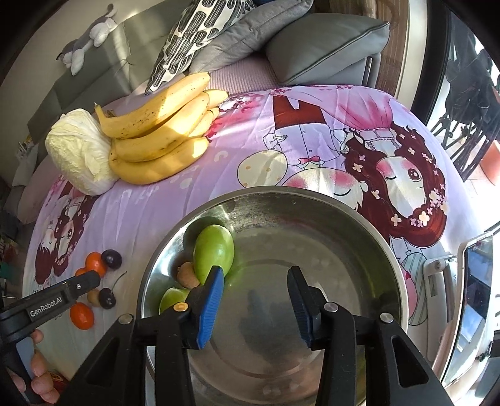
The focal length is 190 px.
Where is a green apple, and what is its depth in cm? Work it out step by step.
Location: (214, 247)
Endpoints: (193, 254), (233, 254)
Span in the image = 233 - 193 = 40 px
Real span ~ 3.6 cm
Depth = focal length * real span / span in the image = 190 * 3.6 / 40 = 17.1 cm
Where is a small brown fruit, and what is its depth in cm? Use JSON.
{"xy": [186, 276], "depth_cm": 16.5}
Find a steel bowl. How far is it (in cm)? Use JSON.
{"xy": [256, 358], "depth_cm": 13.8}
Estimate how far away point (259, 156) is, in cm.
23.4
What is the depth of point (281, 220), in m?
0.18
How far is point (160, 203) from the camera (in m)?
0.23
